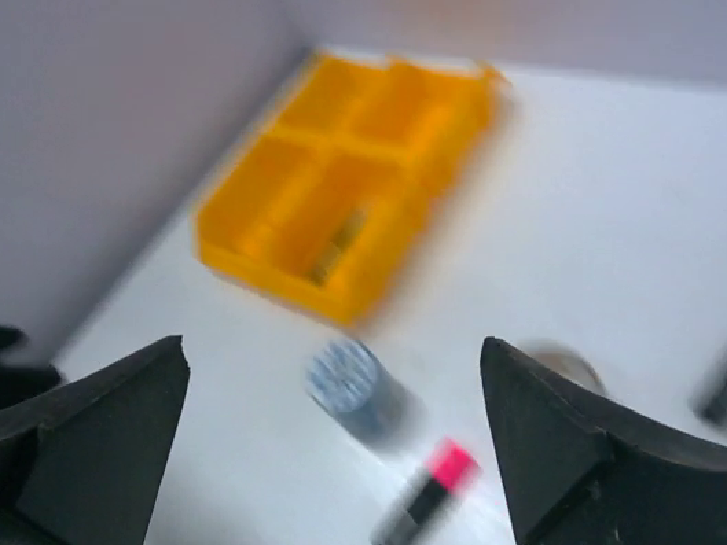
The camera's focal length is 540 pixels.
I need to know: is point (558, 19) nearer the camera than point (191, 210) is? True or false?
true

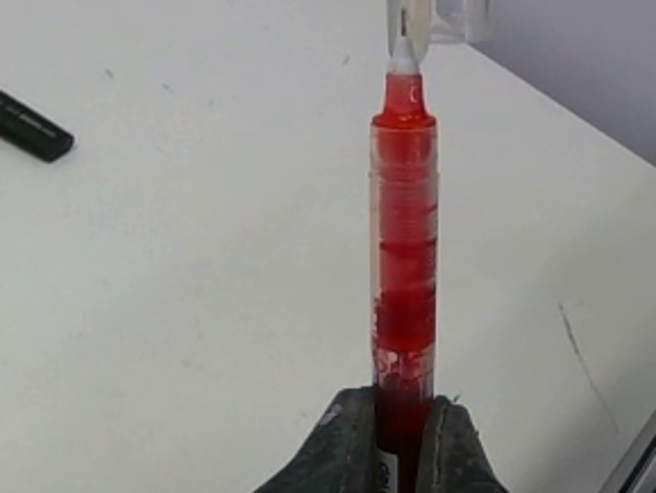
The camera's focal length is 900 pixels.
I need to know: is point (629, 262) nearer the camera than point (495, 37) is? True or false?
true

